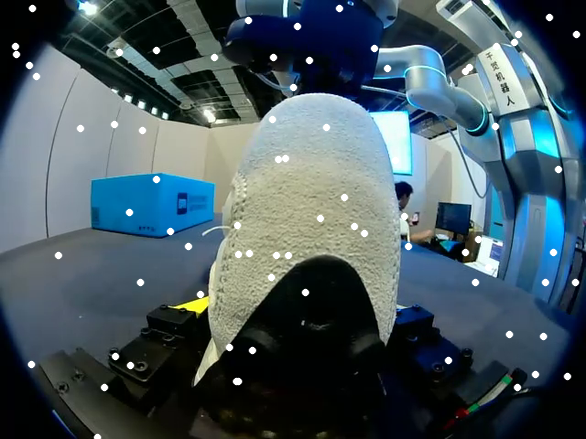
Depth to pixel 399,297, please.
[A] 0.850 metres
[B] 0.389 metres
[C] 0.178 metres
[C] 0.178 metres
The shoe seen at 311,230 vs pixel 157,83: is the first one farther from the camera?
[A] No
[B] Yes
[A] No
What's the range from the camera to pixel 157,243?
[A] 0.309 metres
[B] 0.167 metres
[A] 0.309 metres
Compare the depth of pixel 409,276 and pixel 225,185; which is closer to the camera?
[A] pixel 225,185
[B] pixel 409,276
[B] pixel 409,276
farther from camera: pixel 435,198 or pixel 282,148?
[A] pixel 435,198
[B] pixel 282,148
[A] pixel 435,198
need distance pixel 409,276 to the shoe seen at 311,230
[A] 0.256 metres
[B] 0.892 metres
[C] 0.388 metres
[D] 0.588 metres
[A] 0.256 metres
